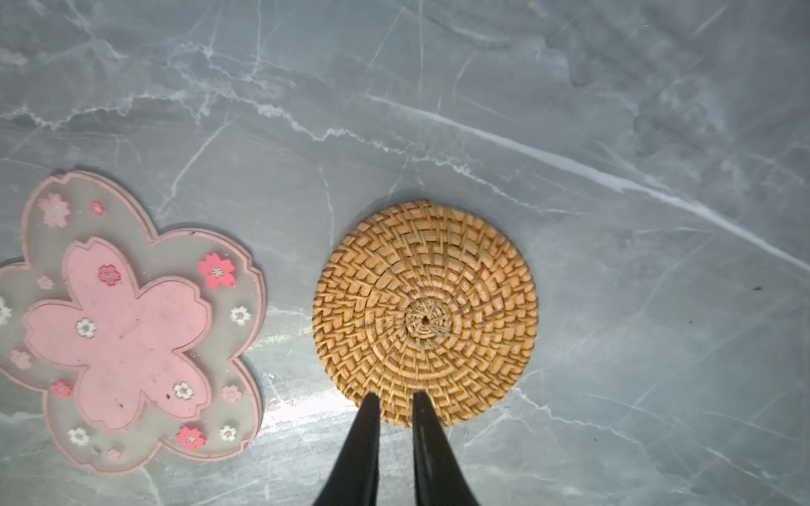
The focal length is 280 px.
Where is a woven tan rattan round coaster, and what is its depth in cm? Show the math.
Position in the image: (425, 315)
Opposite edges: (328, 261), (523, 369)
Span in the image = sqrt((523 - 328)**2 + (369 - 261)**2) = 223 px
Actual span ~ 10.5 cm
Distance from the camera = focal length * actual span / span in the image = 280 * 10.5 / 223 = 13.2 cm
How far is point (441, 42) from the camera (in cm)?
12.0
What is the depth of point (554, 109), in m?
0.123
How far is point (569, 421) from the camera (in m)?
0.150
